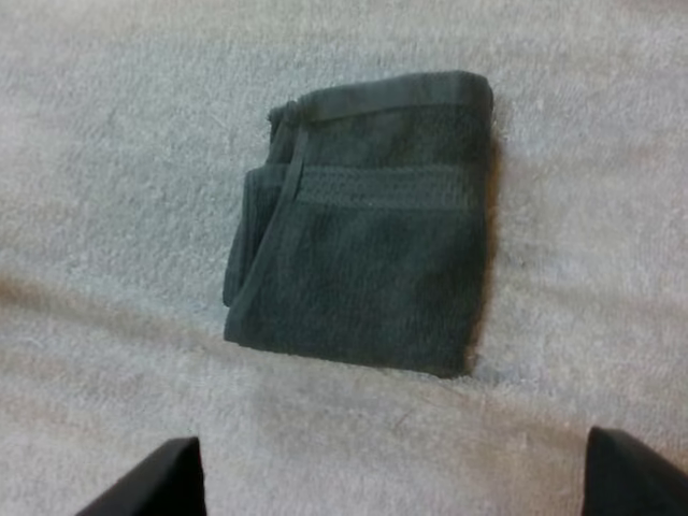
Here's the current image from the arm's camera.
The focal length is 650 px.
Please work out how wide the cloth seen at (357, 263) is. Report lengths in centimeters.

Best guess: 15 centimeters.

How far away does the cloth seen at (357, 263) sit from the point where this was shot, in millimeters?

Approximately 364 millimeters.

